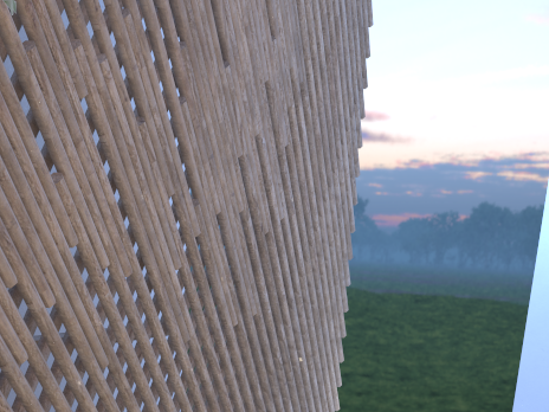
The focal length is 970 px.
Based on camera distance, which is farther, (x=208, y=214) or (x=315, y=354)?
(x=315, y=354)

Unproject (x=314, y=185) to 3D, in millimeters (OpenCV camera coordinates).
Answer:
(151, -69, 4212)

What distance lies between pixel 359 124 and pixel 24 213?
9.47 ft

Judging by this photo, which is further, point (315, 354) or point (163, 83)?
point (315, 354)

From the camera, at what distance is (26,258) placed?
6.85 feet

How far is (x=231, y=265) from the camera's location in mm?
3309

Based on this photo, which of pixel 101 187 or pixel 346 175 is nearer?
pixel 101 187

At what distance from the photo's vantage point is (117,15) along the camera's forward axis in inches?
98.6

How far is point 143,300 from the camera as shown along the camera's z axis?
2.64 m

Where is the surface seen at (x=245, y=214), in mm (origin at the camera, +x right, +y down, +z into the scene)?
(-92, 27, 3386)

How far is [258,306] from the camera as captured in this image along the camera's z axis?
3533 mm

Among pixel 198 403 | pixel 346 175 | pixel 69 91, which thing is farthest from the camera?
pixel 346 175

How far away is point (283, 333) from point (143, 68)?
1.44 metres

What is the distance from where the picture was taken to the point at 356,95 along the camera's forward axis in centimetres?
473

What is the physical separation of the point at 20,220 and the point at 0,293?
16 cm

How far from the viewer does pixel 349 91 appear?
462 cm

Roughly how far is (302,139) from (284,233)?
0.34m

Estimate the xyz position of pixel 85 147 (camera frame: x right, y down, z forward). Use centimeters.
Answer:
(-40, -11, 233)

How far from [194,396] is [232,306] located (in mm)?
369

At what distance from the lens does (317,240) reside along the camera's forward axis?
14.0 ft

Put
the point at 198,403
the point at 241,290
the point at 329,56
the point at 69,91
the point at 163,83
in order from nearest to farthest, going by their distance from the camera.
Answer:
1. the point at 69,91
2. the point at 163,83
3. the point at 198,403
4. the point at 241,290
5. the point at 329,56

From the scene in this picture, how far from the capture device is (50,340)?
2172 mm

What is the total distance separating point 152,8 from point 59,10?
1.13ft
